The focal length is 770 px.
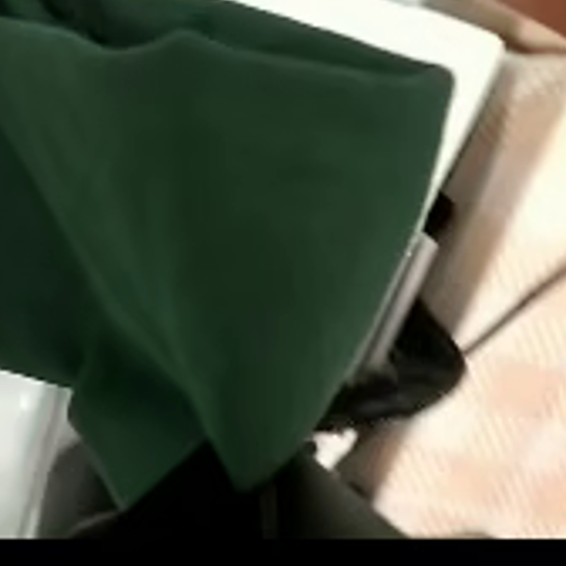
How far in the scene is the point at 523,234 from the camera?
442 millimetres

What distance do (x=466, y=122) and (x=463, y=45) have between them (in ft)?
0.128

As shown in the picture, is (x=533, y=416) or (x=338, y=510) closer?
(x=338, y=510)

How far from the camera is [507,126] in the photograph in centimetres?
41.8

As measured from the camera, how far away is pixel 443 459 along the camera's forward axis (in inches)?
19.17

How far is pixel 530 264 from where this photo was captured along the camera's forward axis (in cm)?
45.0

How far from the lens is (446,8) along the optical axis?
392 millimetres

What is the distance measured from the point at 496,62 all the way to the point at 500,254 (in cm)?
10.5

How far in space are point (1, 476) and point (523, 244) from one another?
0.321 m

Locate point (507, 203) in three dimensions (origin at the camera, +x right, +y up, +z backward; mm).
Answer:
(123, 43, -433)

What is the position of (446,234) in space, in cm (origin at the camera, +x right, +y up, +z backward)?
(9.0, 2.7, -43.3)

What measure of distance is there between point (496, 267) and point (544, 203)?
4.3 cm

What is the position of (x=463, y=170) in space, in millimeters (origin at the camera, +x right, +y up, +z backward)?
(96, 61, -422)

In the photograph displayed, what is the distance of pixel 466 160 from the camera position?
1.378 ft

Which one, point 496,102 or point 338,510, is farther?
point 496,102

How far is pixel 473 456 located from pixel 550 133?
0.664 feet

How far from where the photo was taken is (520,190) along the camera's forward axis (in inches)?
17.02

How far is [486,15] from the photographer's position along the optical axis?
398 mm

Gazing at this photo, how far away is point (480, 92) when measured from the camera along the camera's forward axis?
1.335 ft

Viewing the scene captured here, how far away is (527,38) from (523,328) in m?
0.164

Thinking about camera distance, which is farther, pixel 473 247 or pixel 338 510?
pixel 473 247
